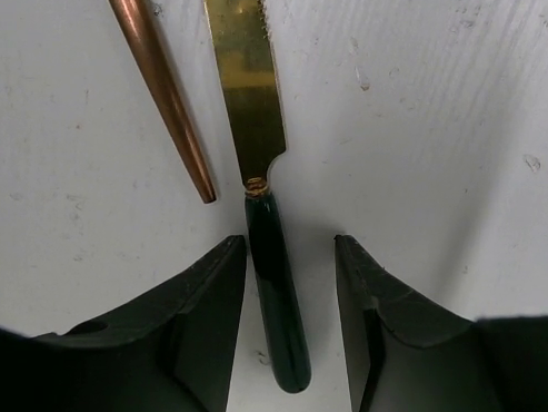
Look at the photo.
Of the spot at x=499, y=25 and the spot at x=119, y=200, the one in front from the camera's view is the spot at x=499, y=25.
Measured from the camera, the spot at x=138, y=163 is 142 mm away.
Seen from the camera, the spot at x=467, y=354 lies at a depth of 37 mm.
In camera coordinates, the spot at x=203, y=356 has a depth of 93 mm.
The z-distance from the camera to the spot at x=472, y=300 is 154 mm.
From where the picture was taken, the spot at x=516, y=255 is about 145 mm away.
